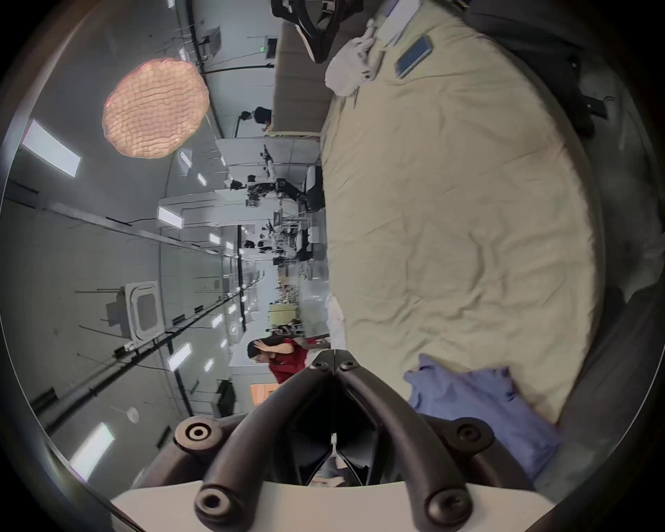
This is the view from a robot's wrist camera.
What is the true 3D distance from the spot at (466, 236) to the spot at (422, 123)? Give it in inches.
About 9.5 inches
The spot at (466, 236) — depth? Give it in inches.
About 10.3 inches
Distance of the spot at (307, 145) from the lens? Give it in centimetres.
About 282.8 centimetres
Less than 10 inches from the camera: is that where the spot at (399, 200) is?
No
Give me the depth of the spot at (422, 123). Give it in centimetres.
About 29.6 centimetres
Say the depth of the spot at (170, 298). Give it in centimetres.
About 524.9 centimetres
